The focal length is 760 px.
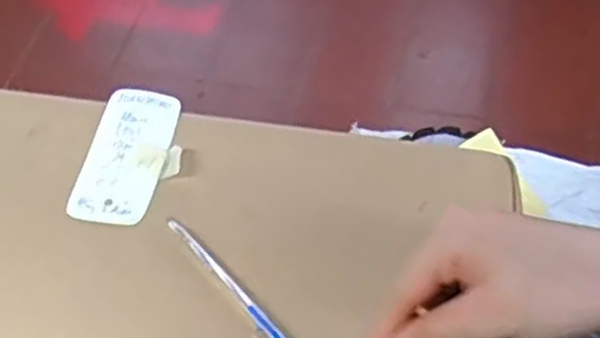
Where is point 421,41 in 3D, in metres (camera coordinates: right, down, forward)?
(0.271, -0.284, 1.672)

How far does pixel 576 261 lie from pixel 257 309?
0.192m

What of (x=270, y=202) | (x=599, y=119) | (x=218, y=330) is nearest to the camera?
(x=218, y=330)

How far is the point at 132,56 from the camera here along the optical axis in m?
1.652

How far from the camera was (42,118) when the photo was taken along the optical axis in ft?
1.746

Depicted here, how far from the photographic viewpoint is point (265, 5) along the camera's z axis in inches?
66.49

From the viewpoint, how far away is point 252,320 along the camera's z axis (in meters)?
0.434

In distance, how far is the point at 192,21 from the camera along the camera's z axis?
5.419ft

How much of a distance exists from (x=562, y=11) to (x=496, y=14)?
0.477ft

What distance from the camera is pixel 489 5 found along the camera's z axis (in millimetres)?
1663

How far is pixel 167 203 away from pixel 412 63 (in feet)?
4.135

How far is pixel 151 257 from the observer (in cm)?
46.5

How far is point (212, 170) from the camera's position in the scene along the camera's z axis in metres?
0.499

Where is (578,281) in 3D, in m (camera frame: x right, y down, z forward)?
(0.116, 0.047, 0.309)

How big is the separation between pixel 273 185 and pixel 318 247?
0.056 m

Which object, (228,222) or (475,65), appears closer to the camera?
(228,222)

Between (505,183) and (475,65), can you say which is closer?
(505,183)

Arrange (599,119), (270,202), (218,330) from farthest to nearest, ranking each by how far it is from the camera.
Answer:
1. (599,119)
2. (270,202)
3. (218,330)

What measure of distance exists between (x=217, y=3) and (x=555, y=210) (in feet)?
2.890

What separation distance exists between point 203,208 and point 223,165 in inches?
1.34

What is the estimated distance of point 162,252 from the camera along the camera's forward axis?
0.466 meters

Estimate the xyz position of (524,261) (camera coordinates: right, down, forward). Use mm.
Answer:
(96, 39, 319)
